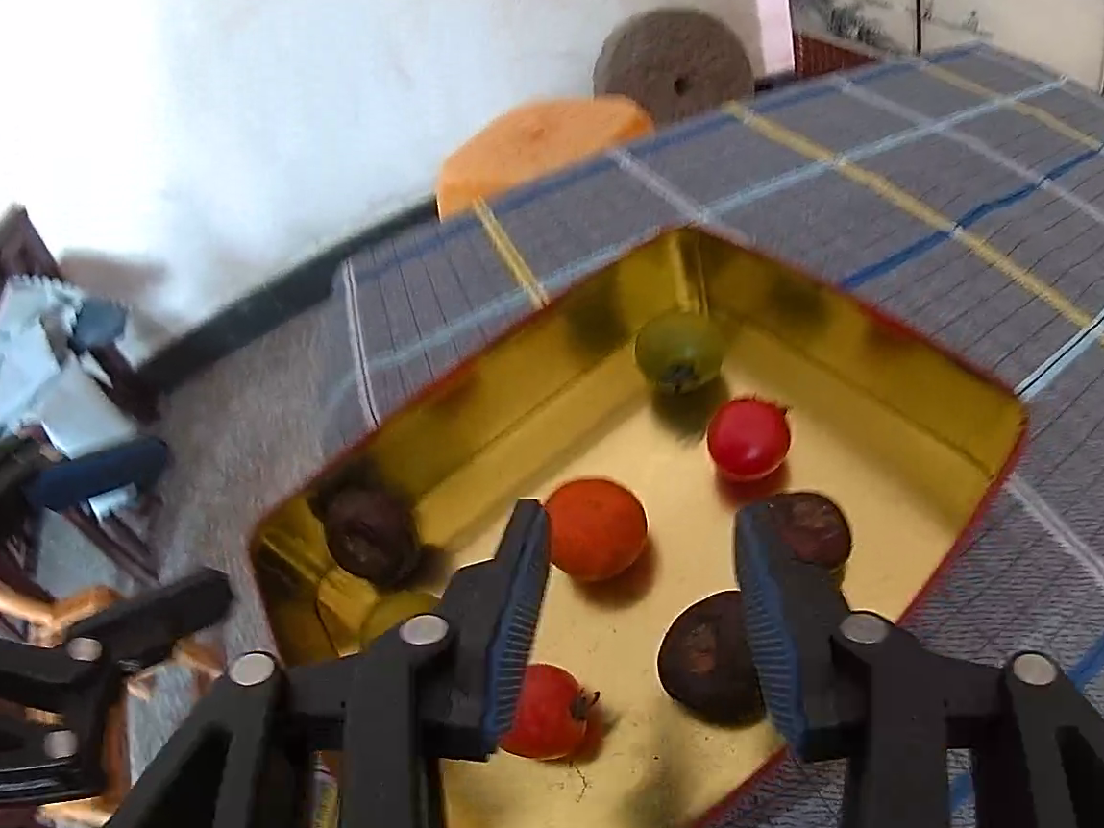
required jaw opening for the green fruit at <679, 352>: 37 mm
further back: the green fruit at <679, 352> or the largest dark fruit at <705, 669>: the green fruit
